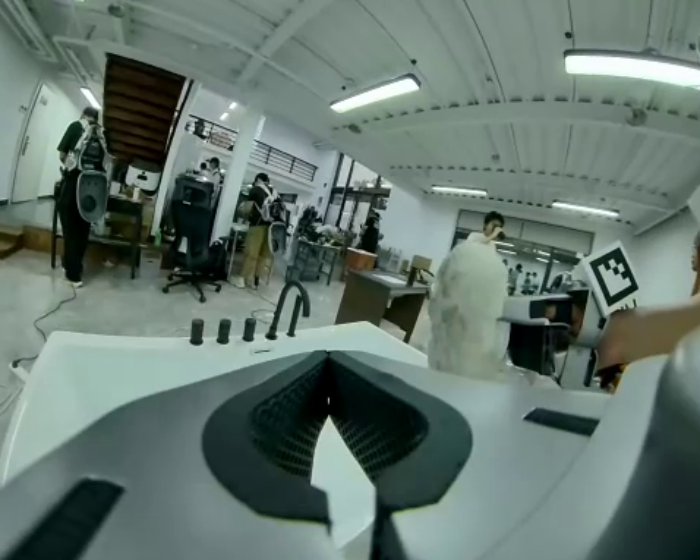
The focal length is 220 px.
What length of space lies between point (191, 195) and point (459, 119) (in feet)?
9.795

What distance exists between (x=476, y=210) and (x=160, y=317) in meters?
6.560

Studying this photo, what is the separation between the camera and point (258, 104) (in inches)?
93.45

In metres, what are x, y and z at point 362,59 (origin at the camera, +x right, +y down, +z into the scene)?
(0.191, -2.188, 1.583)

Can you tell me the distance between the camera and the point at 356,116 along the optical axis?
110.76 inches

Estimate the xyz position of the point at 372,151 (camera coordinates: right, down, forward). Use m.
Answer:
(0.523, -2.639, 4.128)

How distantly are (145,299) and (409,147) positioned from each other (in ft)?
14.417

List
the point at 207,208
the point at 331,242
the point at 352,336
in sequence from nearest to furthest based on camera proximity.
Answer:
the point at 352,336
the point at 207,208
the point at 331,242

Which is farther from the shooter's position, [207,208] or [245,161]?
[245,161]

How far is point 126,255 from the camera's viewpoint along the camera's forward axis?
192.1cm

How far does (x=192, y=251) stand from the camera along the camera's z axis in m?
1.842

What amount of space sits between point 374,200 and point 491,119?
366.6cm

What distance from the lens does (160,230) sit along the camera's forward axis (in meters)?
2.229

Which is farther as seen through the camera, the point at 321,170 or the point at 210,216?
the point at 321,170

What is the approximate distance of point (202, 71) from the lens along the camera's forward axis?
1625 millimetres

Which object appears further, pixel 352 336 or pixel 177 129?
pixel 177 129

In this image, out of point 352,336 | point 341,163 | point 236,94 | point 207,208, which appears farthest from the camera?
point 341,163

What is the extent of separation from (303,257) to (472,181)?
3.858 metres

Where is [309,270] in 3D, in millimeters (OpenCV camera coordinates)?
(-749, -170, 4094)

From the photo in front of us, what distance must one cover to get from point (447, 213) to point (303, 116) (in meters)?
4.019

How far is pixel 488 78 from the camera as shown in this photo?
4.652 feet

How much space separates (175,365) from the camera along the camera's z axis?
0.553 meters

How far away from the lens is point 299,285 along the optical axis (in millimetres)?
751
